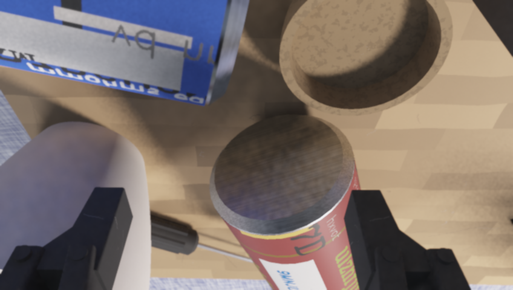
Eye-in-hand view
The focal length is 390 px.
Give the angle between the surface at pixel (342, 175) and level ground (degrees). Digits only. 73
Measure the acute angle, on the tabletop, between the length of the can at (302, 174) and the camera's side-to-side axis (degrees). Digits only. 72
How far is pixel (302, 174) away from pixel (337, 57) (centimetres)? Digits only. 5.1
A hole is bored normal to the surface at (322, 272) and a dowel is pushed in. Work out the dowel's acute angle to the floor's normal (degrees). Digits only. 14
